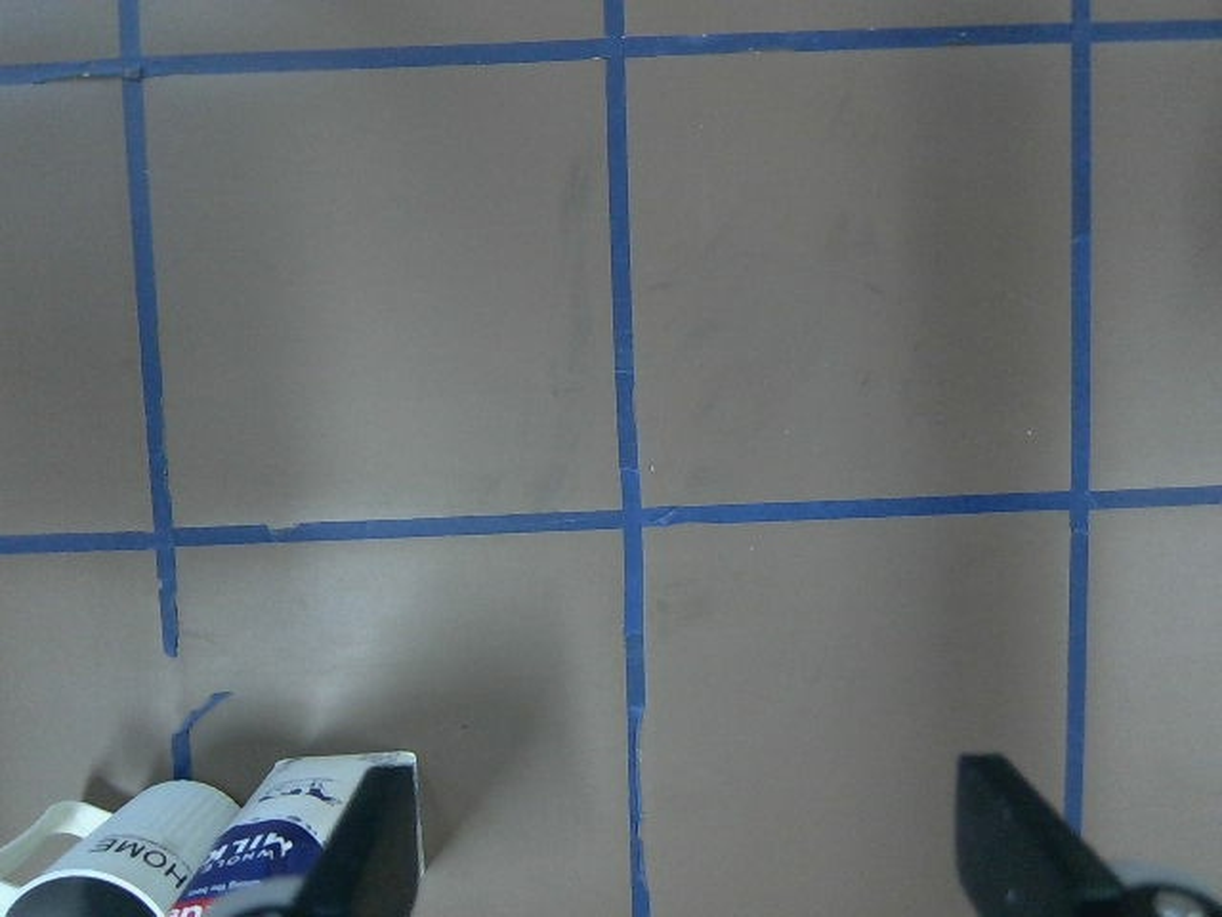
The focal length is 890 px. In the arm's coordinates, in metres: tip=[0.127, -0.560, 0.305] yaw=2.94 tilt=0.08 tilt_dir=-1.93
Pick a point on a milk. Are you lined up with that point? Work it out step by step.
Milk: pixel (287, 843)
Going straight down, the gripper lands at: (632, 552)
Gap right in the picture ≈ -0.154 m
Gap up in the picture ≈ -0.111 m
Picture right, in the arm's axes = (cos(yaw), sin(yaw)) = (cos(2.94), sin(2.94)) = (-0.980, 0.200)
Picture up, in the arm's axes = (-sin(yaw), cos(yaw)) = (-0.200, -0.980)
Move = gap right × picture right + gap up × picture up = -0.154 × (-0.980, 0.200) + (-0.111) × (-0.200, -0.980) = (0.173, 0.078) m
Goal = tip + move = (0.127, -0.560) + (0.173, 0.078) = (0.300, -0.482) m
Distance to move = √(0.173² + 0.078²) = 0.190 m
Lined up (within 0.02 m)? 0.190 ≥ 0.02, so no
